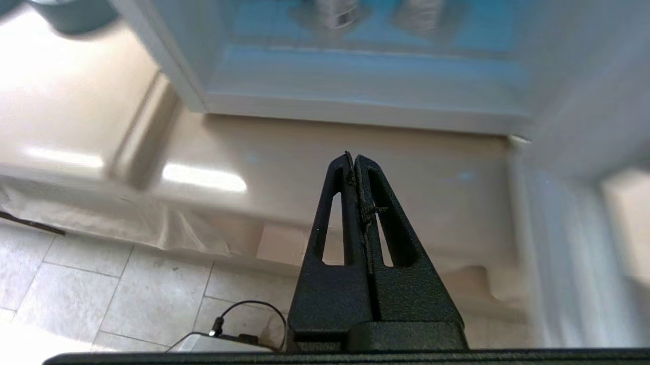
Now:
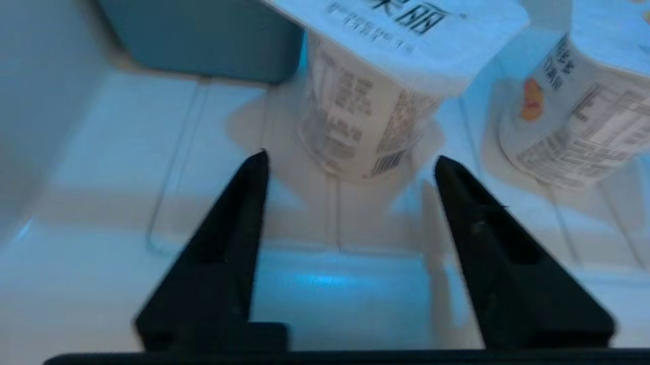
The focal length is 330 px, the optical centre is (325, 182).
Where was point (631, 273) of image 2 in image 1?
[437, 52]
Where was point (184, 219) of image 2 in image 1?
[275, 38]
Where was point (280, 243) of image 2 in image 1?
[305, 43]
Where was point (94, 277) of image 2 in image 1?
[250, 53]
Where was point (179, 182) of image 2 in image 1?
[272, 28]
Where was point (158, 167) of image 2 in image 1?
[265, 23]
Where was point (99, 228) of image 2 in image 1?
[249, 41]
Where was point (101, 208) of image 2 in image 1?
[249, 36]
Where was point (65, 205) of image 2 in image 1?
[238, 35]
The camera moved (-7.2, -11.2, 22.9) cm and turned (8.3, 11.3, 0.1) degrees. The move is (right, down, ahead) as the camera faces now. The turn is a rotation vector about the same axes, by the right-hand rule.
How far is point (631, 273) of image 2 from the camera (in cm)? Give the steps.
Match in image 1: (437, 52)
Lens distortion: small
Without the rotation = (437, 52) rotated by (-8.3, -11.3, -0.1) degrees = (365, 109)
Disparity in x = 365 - 631 = -266 px
Pixels from centre = 365 - 325 = 40 px
Depth = (focal length * move right - pixels from centre * move ahead) / disparity = (330 * (-7.2) - 40 * 22.9) / (-266) = (-2376 - 916) / (-266) = -3292 / (-266) = 12.4 cm
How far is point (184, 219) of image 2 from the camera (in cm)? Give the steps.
Match in image 1: (275, 38)
Lens distortion: small
Without the rotation = (275, 38) rotated by (-8.3, -11.3, -0.1) degrees = (210, 87)
Disparity in y = 87 - 219 = -132 px
Pixels from centre = 87 - 182 = -95 px
Depth = (focal length * move down - pixels from centre * move ahead) / disparity = (330 * (-11.2) - (-95) * 22.9) / (-132) = (-3696 - (-2175.5)) / (-132) = -1520.5 / (-132) = 11.5 cm
